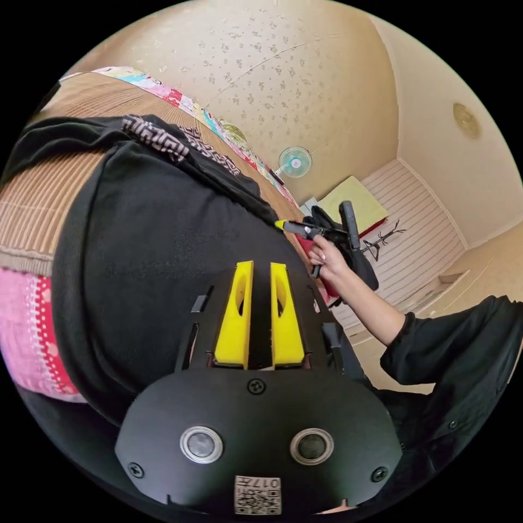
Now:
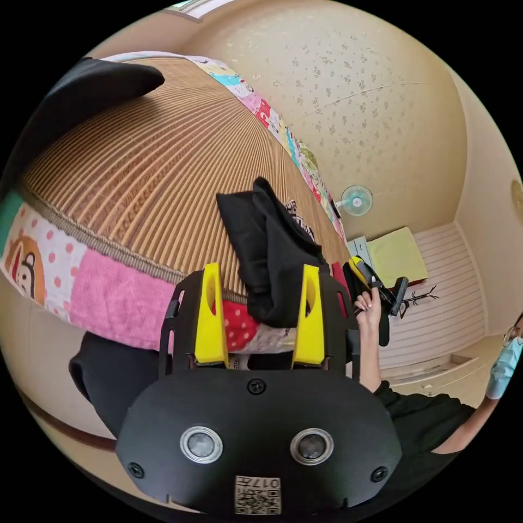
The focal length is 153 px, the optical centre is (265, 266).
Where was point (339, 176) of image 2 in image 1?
[271, 144]
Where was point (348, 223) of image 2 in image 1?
[294, 187]
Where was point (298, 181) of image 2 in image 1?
[223, 148]
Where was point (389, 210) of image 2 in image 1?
[330, 163]
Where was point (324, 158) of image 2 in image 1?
[250, 130]
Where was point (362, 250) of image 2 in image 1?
hidden
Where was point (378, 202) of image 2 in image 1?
[317, 159]
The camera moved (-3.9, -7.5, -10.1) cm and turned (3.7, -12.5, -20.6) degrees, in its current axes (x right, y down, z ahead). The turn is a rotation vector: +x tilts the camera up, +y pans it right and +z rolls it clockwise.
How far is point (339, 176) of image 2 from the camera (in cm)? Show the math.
Same point in image 1: (271, 144)
Lens distortion: too large to triangulate
Depth ≈ 152.1 cm
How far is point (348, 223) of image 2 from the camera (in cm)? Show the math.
Same point in image 1: (294, 187)
Lens distortion: too large to triangulate
Depth ≈ 215.9 cm
